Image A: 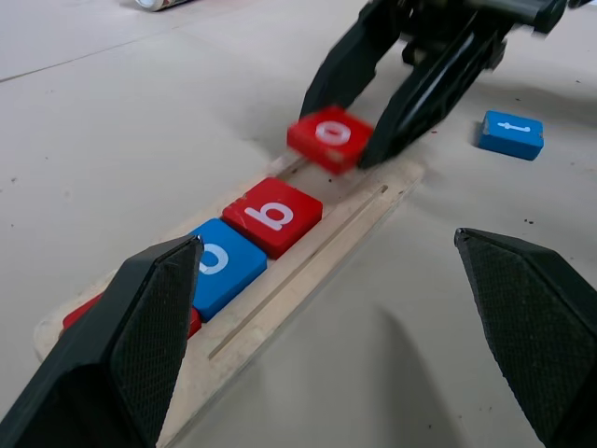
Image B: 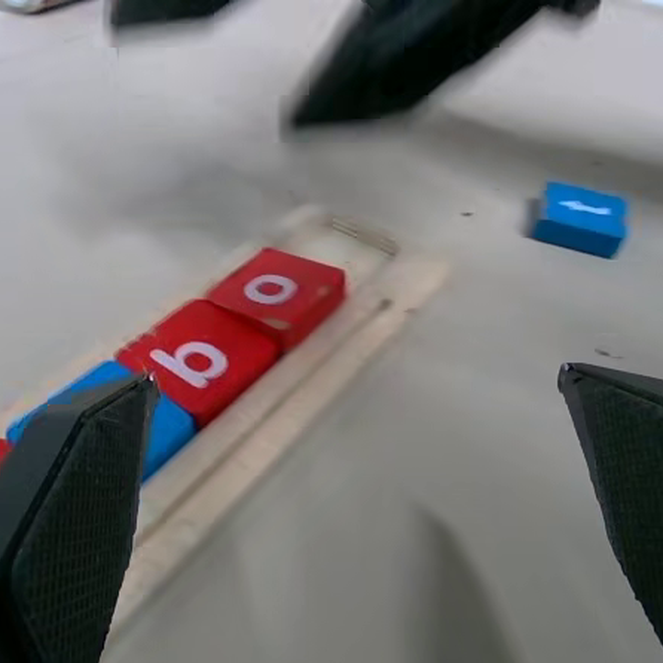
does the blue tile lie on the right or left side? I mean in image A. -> Right
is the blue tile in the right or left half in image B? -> Right
